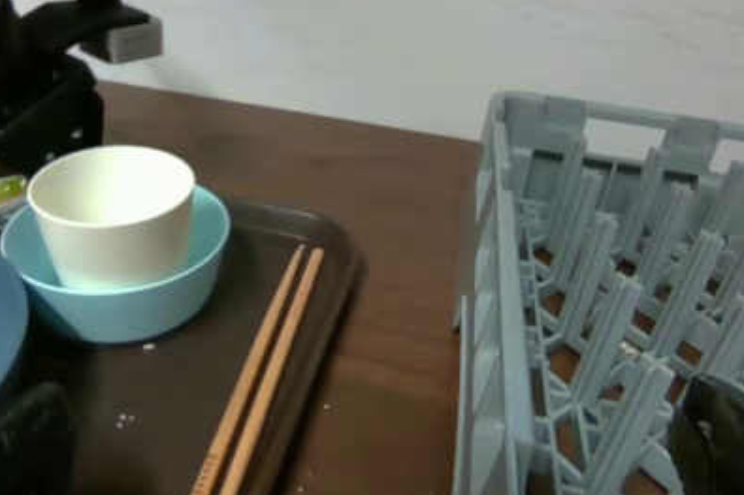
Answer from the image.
How far left or right of the fingertips is the black tray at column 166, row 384? I need it in metres.
Answer: Around 0.100 metres to the left.
Exercise: find the lateral displacement from the fingertips to the white cup. I need it in metres.
Answer: 0.139 metres to the left to line up with the white cup.
Estimate how far the light-blue bowl at column 129, row 315 sits to the left or right of the gripper tips. I need it in metres.
Answer: Looks like 0.121 metres to the left.
